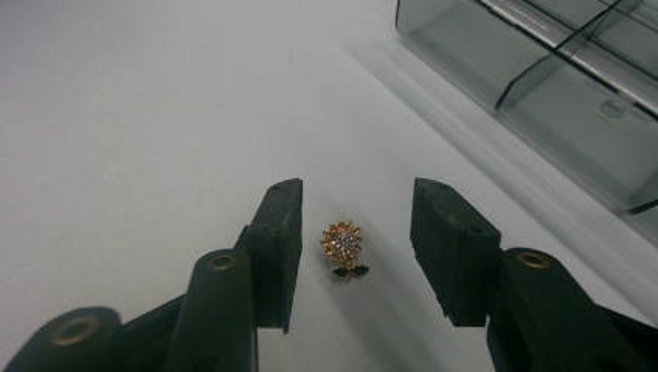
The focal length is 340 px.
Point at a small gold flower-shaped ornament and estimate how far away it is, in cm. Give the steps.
Pixel: (342, 241)
Edges: (336, 223), (354, 276)
Span in the image = √((354 - 336)² + (276 - 223)²) = 56 px
Real span ≈ 2.0 cm
Distance = focal length · real span / span in the image = 340 · 2.0 / 56 = 12.1 cm
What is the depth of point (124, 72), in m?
0.170
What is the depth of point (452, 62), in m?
0.156
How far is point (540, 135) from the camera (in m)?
0.136
